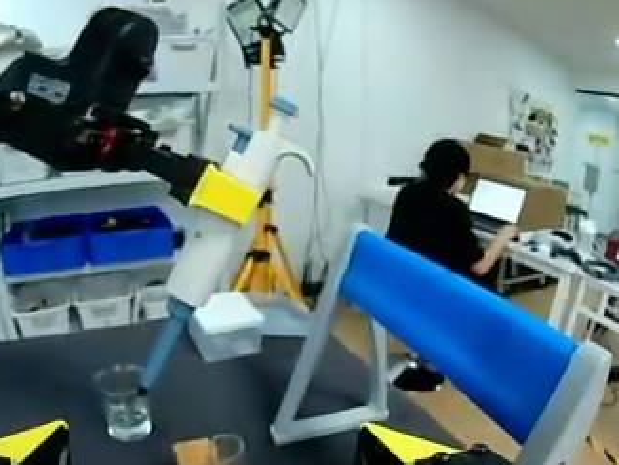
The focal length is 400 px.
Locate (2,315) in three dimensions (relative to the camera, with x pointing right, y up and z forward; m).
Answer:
(-1.467, -0.369, 1.501)

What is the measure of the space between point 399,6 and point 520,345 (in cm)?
337.1

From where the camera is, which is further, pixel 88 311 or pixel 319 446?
pixel 88 311

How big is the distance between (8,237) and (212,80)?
1.317m

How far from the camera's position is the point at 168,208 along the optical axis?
2.350 metres

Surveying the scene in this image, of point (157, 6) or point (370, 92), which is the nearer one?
point (157, 6)

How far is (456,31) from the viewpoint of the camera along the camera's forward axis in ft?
10.729

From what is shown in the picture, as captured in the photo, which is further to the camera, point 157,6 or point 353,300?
point 157,6

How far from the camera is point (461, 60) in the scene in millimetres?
3361

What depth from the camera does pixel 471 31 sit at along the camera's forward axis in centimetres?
337.2

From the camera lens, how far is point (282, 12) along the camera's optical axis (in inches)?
64.70

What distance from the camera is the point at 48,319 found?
5.325 ft

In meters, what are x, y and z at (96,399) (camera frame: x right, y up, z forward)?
(-0.301, -0.238, 0.482)

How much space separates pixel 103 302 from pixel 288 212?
4.503ft

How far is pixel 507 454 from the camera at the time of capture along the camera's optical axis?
1.387 m

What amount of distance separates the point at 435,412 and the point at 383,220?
60.58 inches

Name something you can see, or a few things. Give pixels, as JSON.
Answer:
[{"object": "glass beaker", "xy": [126, 403]}]

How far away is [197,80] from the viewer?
1.798 m
